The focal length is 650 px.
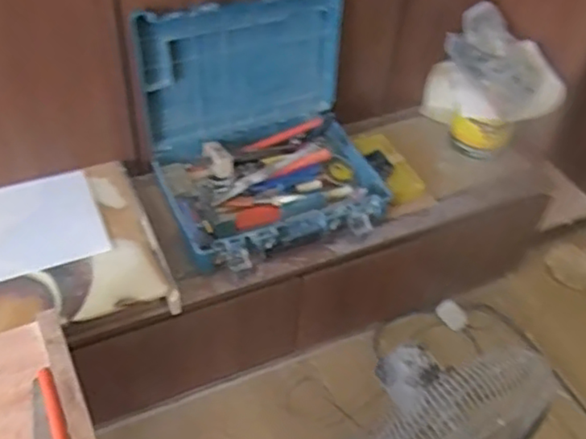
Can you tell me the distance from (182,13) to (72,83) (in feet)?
0.927

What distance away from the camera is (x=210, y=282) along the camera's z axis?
135.9cm

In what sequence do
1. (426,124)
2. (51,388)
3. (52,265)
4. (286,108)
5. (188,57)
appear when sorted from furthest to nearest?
(426,124) → (286,108) → (188,57) → (52,265) → (51,388)

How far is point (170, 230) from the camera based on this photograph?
4.604 feet

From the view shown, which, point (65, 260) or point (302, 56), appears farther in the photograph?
point (302, 56)

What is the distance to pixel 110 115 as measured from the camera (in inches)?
57.43

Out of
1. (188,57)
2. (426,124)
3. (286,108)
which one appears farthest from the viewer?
(426,124)

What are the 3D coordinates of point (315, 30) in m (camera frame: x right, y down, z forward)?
(0.050, -0.432, 1.508)

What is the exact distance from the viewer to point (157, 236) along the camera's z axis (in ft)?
4.580

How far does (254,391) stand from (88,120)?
75.2cm

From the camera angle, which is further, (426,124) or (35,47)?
(426,124)

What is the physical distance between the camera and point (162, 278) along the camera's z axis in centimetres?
127.9

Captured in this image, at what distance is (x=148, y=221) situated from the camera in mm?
1404

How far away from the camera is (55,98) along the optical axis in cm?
138.0

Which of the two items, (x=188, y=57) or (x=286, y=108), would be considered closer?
(x=188, y=57)

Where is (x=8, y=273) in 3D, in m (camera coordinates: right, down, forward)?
(-0.554, 0.106, 1.241)

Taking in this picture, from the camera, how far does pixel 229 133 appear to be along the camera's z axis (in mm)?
1574

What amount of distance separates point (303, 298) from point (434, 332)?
1.520 feet

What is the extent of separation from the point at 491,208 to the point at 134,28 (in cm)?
96.3

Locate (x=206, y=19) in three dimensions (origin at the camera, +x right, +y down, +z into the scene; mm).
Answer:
(-180, -413, 1356)

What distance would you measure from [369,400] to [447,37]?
0.949 metres

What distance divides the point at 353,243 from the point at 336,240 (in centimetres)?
4.3

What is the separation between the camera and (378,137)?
1.637 m
